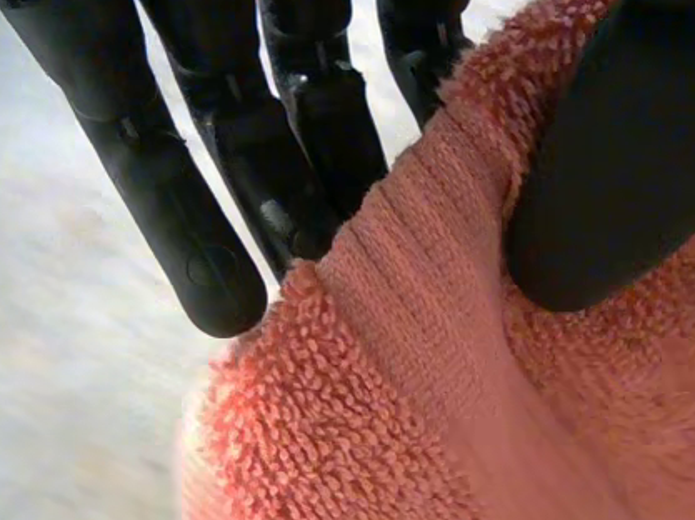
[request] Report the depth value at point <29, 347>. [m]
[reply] 0.667
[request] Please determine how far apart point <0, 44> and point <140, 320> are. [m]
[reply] 0.501
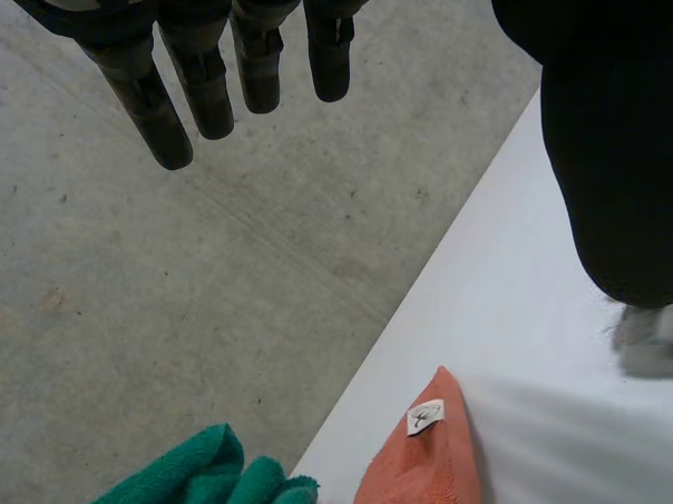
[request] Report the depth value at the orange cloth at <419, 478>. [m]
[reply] 0.315
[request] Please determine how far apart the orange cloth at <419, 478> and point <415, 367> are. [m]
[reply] 0.192
